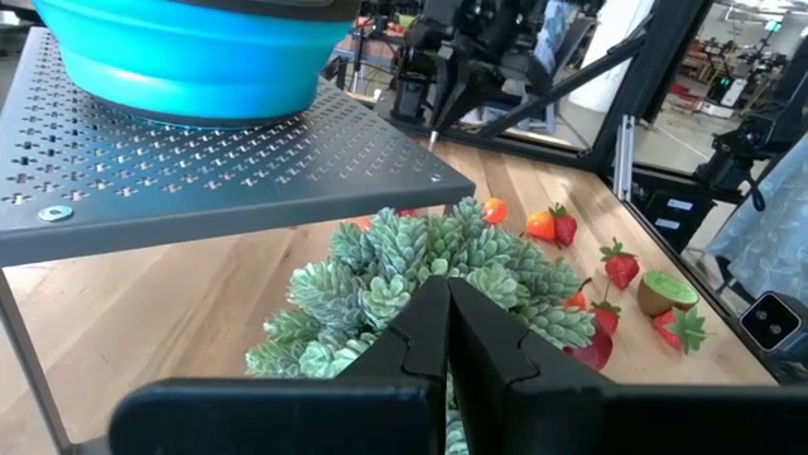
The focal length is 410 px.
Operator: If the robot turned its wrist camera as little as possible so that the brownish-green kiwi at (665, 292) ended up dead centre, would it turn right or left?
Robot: Right
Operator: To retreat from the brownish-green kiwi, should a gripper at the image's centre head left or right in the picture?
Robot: Left
